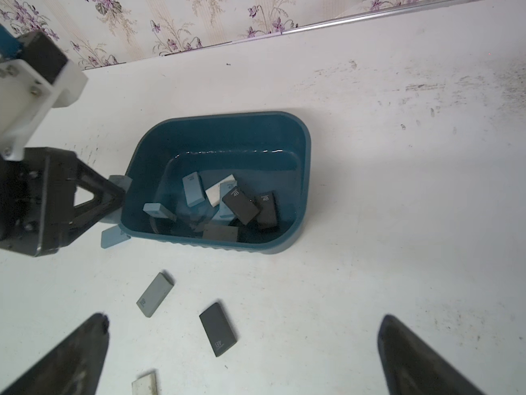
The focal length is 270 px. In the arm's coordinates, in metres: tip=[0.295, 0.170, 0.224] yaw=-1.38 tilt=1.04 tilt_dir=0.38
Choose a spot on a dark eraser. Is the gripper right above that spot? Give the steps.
Dark eraser: at (220, 334)
Going straight down, the gripper lands at: (306, 346)
Gap right in the picture: about -0.092 m
Gap up in the picture: about 0.011 m
Picture right, in the arm's axes = (cos(yaw), sin(yaw)) = (cos(-1.38), sin(-1.38)) = (0.190, -0.982)
Picture up, in the arm's axes = (-sin(yaw), cos(yaw)) = (0.982, 0.190)
Move = gap right * picture right + gap up * picture up = -0.092 * (0.190, -0.982) + 0.011 * (0.982, 0.190) = (-0.007, 0.092) m
New position = tip + move = (0.295, 0.170) + (-0.007, 0.092) = (0.288, 0.262) m
Distance to move = sqrt((-0.007)^2 + 0.092^2) = 0.092 m
Lined up (within 0.02 m)? 0.092 >= 0.02, so no
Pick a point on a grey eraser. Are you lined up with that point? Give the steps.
Grey eraser: at (161, 285)
Going straight down, the gripper lands at: (306, 346)
Gap right in the picture: about -0.173 m
Gap up in the picture: about 0.062 m
Picture right, in the arm's axes = (cos(yaw), sin(yaw)) = (cos(-1.38), sin(-1.38)) = (0.190, -0.982)
Picture up, in the arm's axes = (-sin(yaw), cos(yaw)) = (0.982, 0.190)
Move = gap right * picture right + gap up * picture up = -0.173 * (0.190, -0.982) + 0.062 * (0.982, 0.190) = (0.028, 0.182) m
New position = tip + move = (0.295, 0.170) + (0.028, 0.182) = (0.323, 0.352) m
Distance to move = sqrt(0.028^2 + 0.182^2) = 0.184 m
Lined up (within 0.02 m)? 0.184 >= 0.02, so no
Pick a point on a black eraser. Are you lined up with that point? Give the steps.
Black eraser: at (268, 218)
Going straight down, the gripper lands at: (306, 346)
Gap right in the picture: about -0.029 m
Gap up in the picture: about 0.127 m
Picture right, in the arm's axes = (cos(yaw), sin(yaw)) = (cos(-1.38), sin(-1.38)) = (0.190, -0.982)
Picture up, in the arm's axes = (-sin(yaw), cos(yaw)) = (0.982, 0.190)
Move = gap right * picture right + gap up * picture up = -0.029 * (0.190, -0.982) + 0.127 * (0.982, 0.190) = (0.119, 0.053) m
New position = tip + move = (0.295, 0.170) + (0.119, 0.053) = (0.414, 0.223) m
Distance to move = sqrt(0.119^2 + 0.053^2) = 0.130 m
Lined up (within 0.02 m)? 0.130 >= 0.02, so no
